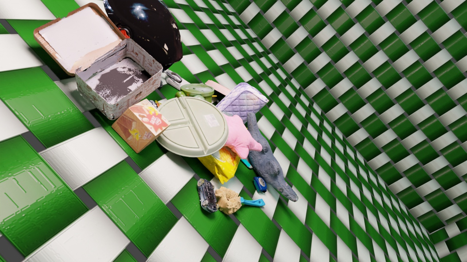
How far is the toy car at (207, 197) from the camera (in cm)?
89.9
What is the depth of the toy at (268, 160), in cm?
121.9
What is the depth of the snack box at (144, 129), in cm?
84.8
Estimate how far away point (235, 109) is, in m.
1.370
